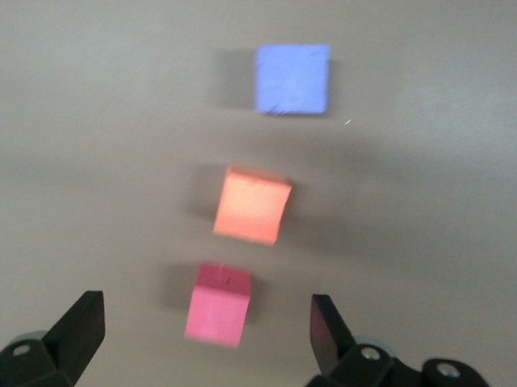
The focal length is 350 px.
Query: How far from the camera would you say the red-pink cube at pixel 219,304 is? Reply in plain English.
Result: It's 37.0 centimeters away.
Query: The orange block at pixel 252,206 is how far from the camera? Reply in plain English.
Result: It's roughly 34.5 centimeters from the lens.
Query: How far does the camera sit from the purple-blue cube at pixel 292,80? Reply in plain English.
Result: I'd say 31.6 centimeters.
